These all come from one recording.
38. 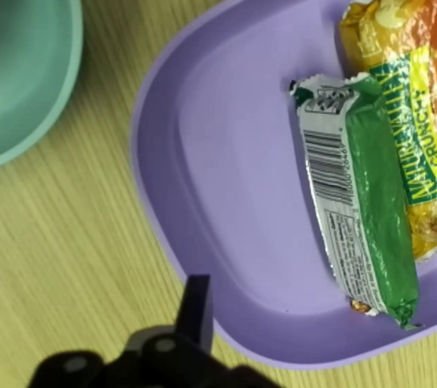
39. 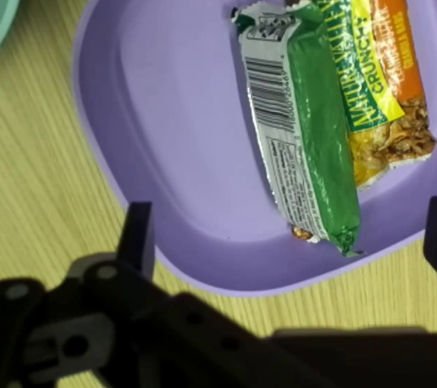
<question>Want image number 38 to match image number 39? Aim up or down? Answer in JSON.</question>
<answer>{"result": "down"}</answer>
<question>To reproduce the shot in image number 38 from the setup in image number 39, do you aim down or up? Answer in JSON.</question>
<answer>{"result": "up"}</answer>
